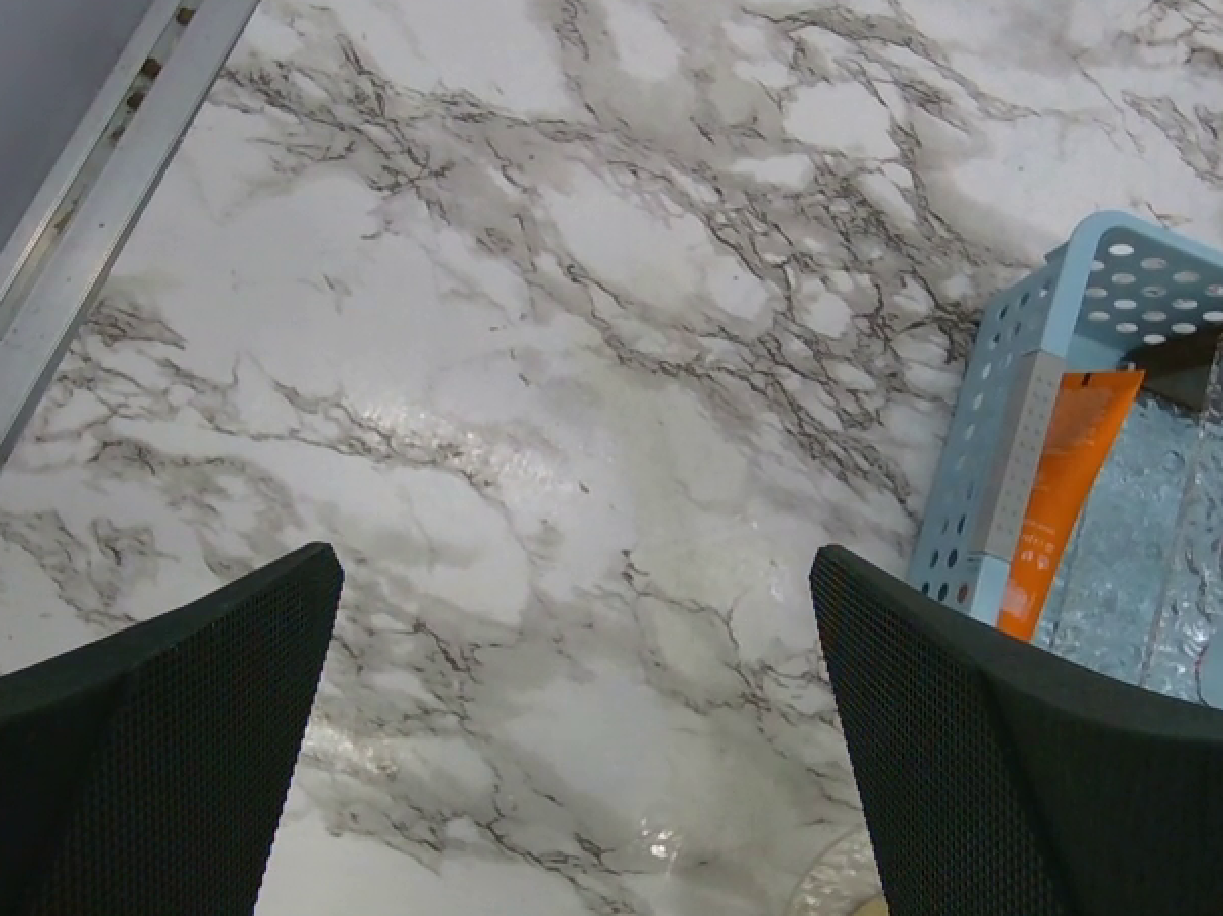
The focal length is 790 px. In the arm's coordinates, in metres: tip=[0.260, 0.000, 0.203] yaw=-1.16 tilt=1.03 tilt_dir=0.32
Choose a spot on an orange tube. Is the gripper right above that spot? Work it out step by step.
Orange tube: pixel (1094, 402)
Spot straight below the gripper: (527, 576)
Offset right in the picture ~ 0.234 m
Offset up in the picture ~ 0.072 m
Picture right, in the arm's axes = (cos(yaw), sin(yaw)) = (cos(-1.16), sin(-1.16)) = (0.399, -0.917)
Picture up, in the arm's axes = (-sin(yaw), cos(yaw)) = (0.917, 0.399)
Move = offset right * picture right + offset up * picture up = 0.234 * (0.399, -0.917) + 0.072 * (0.917, 0.399) = (0.159, -0.186) m
New position = tip + move = (0.260, 0.000) + (0.159, -0.186) = (0.419, -0.186) m
Length of the move = sqrt(0.159**2 + (-0.186)**2) = 0.245 m
Lined up (within 0.02 m)? 0.245 >= 0.02, so no
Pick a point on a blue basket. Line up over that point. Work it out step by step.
Blue basket: pixel (1131, 283)
Spot straight below the gripper: (527, 576)
Offset right in the picture ~ 0.249 m
Offset up in the picture ~ 0.122 m
Picture right, in the arm's axes = (cos(yaw), sin(yaw)) = (cos(-1.16), sin(-1.16)) = (0.399, -0.917)
Picture up, in the arm's axes = (-sin(yaw), cos(yaw)) = (0.917, 0.399)
Move = offset right * picture right + offset up * picture up = 0.249 * (0.399, -0.917) + 0.122 * (0.917, 0.399) = (0.211, -0.180) m
New position = tip + move = (0.260, 0.000) + (0.211, -0.180) = (0.471, -0.180) m
Length of the move = sqrt(0.211**2 + (-0.180)**2) = 0.277 m
Lined up before moving (within 0.02 m)? 0.277 >= 0.02, so no
